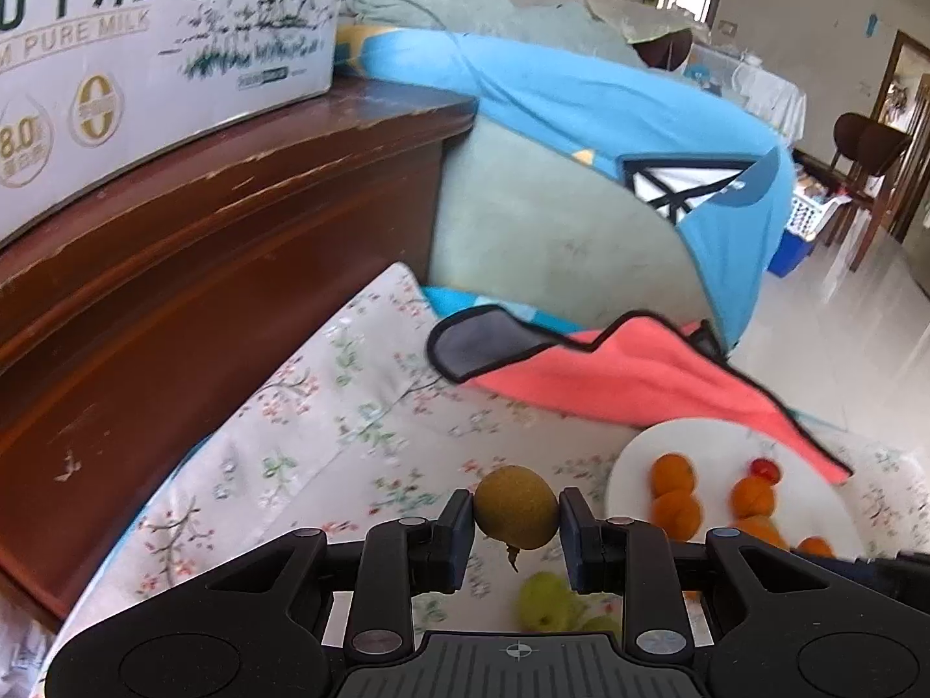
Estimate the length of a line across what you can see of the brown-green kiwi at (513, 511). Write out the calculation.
True size ≈ 2.4 cm
Opposite edges: (486, 535), (547, 483)
Apparent size = √((547 - 486)² + (535 - 483)²) = 80 px
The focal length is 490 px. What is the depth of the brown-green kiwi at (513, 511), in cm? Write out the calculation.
Distance from the camera = focal length × true size / apparent size = 490 × 2.4 / 80 = 14.7 cm
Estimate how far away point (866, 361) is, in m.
1.328
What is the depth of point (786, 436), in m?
0.367
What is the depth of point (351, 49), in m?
0.385
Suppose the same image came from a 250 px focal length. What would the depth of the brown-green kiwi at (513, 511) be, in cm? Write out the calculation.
Distance from the camera = focal length × true size / apparent size = 250 × 2.4 / 80 = 7.5 cm
